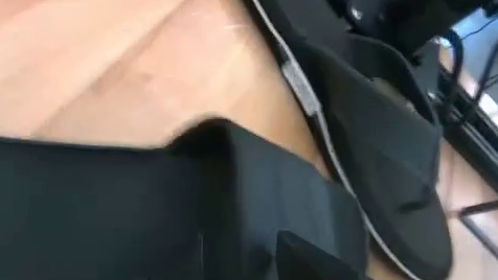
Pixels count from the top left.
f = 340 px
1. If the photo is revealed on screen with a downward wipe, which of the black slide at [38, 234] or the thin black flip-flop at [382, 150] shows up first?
The thin black flip-flop.
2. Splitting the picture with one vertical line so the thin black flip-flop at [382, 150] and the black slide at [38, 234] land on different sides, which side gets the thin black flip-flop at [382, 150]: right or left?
Right.
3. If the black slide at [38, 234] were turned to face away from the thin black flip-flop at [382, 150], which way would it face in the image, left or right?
Left.
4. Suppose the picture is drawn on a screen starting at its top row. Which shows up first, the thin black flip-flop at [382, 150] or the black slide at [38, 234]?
The thin black flip-flop.
